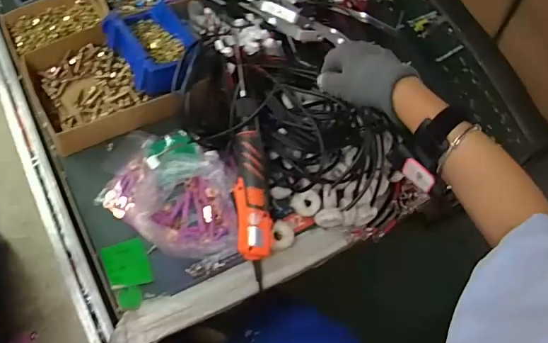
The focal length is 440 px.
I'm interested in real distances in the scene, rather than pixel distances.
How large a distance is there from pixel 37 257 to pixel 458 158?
1.864 feet

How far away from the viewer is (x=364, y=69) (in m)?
0.457

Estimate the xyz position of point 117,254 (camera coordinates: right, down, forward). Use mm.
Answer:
(-221, 118, 583)

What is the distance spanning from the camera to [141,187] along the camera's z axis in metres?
0.600

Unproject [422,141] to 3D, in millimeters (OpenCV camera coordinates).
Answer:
(154, -32, 423)

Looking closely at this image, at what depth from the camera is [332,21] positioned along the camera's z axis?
0.818 m

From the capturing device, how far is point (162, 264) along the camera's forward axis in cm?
58.3

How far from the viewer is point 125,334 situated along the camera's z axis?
1.747ft

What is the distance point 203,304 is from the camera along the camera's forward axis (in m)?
0.586

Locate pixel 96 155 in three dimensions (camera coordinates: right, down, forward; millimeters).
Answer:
(-271, -26, 628)

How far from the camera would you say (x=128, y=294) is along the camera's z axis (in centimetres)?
55.0

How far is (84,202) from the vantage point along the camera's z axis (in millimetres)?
593

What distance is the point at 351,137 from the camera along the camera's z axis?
0.682m
